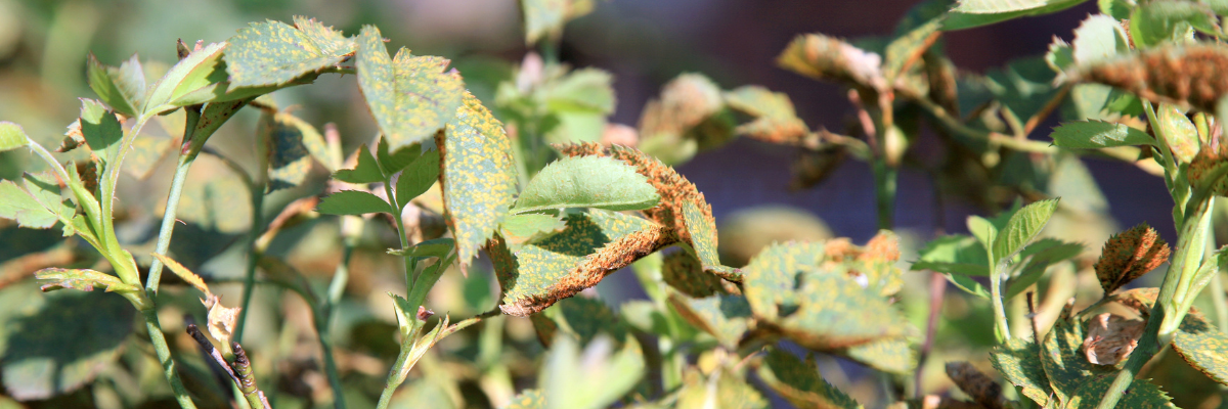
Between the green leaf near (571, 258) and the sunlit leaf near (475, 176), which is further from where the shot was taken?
The green leaf
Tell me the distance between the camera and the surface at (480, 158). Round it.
0.16 metres
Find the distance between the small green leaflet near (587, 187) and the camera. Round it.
0.17 metres
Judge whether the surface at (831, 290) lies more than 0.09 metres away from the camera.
Yes
